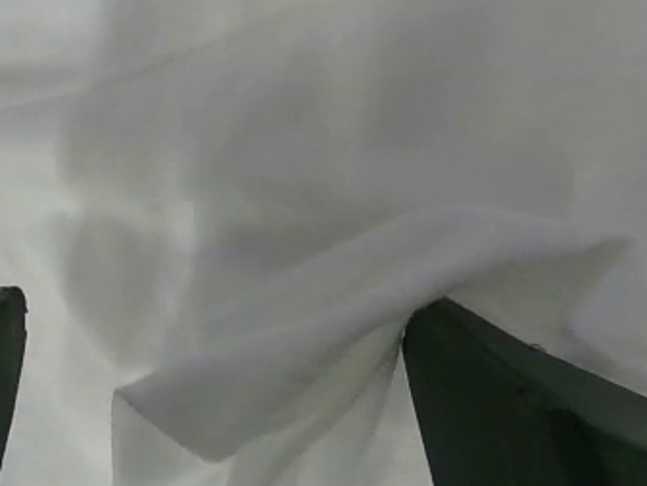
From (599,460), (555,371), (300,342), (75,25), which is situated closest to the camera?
(599,460)

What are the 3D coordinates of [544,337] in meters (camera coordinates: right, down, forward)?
(0.044, 0.019, 0.161)

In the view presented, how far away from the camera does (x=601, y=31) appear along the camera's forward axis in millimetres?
153

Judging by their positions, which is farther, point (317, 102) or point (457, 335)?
point (317, 102)

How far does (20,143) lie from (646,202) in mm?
140

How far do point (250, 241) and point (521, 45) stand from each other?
70 mm

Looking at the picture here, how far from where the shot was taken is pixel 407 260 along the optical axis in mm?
159

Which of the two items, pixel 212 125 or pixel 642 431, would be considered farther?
pixel 212 125

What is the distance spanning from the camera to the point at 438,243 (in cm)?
15.9

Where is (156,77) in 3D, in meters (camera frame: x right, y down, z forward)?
(-0.039, -0.039, 0.172)

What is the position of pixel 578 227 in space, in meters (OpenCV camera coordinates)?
(0.051, -0.003, 0.161)

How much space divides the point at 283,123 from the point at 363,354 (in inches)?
2.09

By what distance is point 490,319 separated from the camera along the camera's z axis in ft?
0.520

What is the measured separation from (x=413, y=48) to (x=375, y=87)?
1.1 centimetres

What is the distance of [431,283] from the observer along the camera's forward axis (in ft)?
0.504

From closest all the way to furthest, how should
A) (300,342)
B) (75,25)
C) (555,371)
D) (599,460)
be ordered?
(599,460)
(555,371)
(300,342)
(75,25)

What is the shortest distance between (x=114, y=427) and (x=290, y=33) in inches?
3.80

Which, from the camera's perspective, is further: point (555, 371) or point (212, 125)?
point (212, 125)

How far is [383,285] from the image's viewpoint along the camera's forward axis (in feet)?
0.514

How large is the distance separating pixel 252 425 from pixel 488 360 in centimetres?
6.4

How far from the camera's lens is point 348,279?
0.162 m

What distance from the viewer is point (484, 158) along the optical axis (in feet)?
0.532

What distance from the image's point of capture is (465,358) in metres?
0.122
